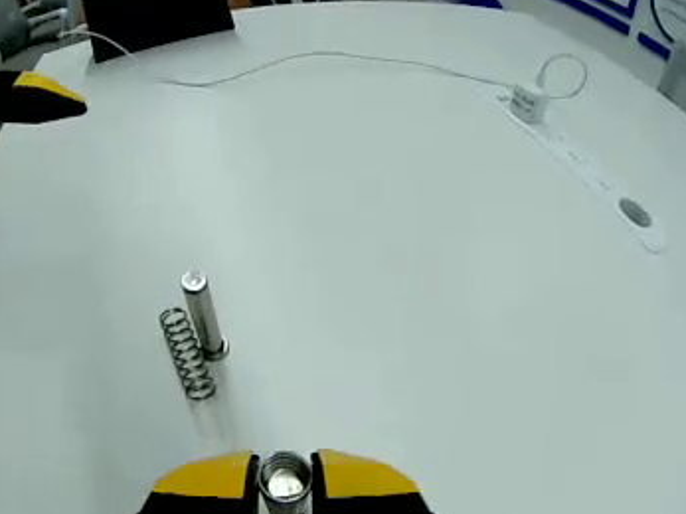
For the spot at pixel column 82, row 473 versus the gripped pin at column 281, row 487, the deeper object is the spot at pixel column 82, row 473.
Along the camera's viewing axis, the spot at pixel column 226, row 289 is 9.3 inches out.
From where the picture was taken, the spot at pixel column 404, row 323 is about 9.2 inches away.
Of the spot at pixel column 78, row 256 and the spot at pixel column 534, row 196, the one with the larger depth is the spot at pixel column 534, row 196.
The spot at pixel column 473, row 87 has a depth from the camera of 18.6 inches.
